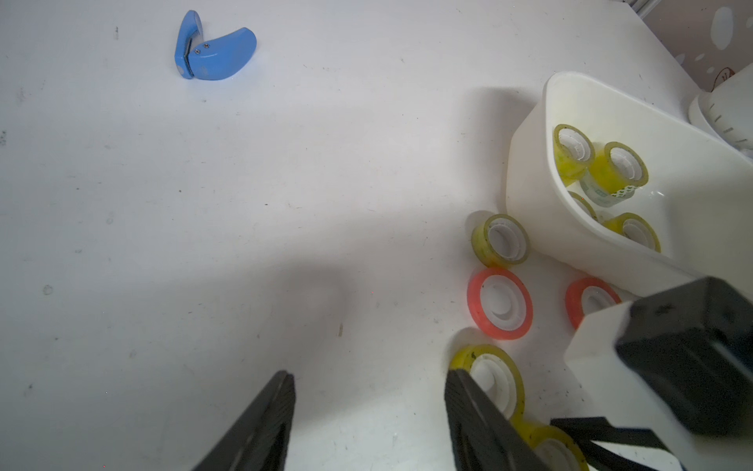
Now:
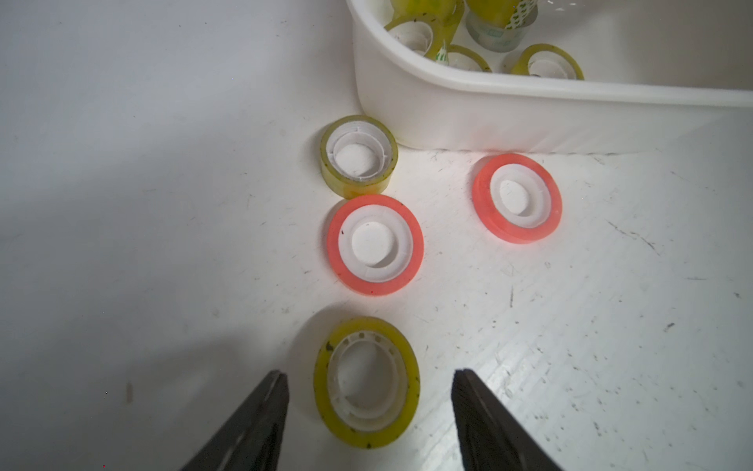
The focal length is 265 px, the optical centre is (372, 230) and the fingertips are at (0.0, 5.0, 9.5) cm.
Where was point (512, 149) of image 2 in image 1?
[599, 277]
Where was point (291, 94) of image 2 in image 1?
[460, 182]
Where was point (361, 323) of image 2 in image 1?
[493, 349]
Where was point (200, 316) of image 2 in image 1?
[386, 302]
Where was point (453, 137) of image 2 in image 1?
[568, 255]
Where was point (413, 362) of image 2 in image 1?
[522, 390]
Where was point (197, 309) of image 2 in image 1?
[385, 296]
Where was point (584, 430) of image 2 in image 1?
out of view
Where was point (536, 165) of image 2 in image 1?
[615, 295]
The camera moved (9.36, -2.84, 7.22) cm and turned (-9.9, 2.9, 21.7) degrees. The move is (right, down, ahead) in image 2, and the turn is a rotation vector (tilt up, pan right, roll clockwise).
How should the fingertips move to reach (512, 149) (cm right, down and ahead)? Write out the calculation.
Same point in image 1: (599, 277)
Lens distortion: small
With the camera's turn undone = (599, 277) rotated by (9.9, -2.9, -21.7) degrees = (572, 149)
Disparity in x = 572 − 512 = 60 px
Pixels from centre = 572 − 372 = 200 px
Depth = (focal length × move right − pixels from centre × move ahead) / disparity = (265 × 9.36 − 200 × 7.22) / 60 = (2480.4 − 1444) / 60 = 1036.4 / 60 = 17.3 cm
Right of the camera ≈ 9.2 cm
Down from the camera ≈ -4.9 cm
From the fingertips = (right, down, depth) − fingertips = (9.2, -4.9, 17.3) − (0.0, 5.0, 9.5) = (9.2, -9.9, 7.8) cm
Would the fingertips close on that exact spot? no
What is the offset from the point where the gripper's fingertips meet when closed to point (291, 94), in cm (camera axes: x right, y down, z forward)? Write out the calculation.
Same point in image 1: (460, 182)
Lens distortion: small
With the camera's turn undone = (460, 182) rotated by (9.9, -2.9, -21.7) degrees = (417, 106)
Disparity in x = 417 − 291 = 126 px
Pixels from centre = 417 − 372 = 45 px
Depth = (focal length × move right − pixels from centre × move ahead) / disparity = (265 × 9.36 − 45 × 7.22) / 126 = (2480.4 − 324.9) / 126 = 2155.5 / 126 = 17.1 cm
Right of the camera ≈ -5.2 cm
Down from the camera ≈ -8.2 cm
From the fingertips = (right, down, depth) − fingertips = (-5.2, -8.2, 17.1) − (0.0, 5.0, 9.5) = (-5.2, -13.2, 7.6) cm
Would the fingertips close on that exact spot? no
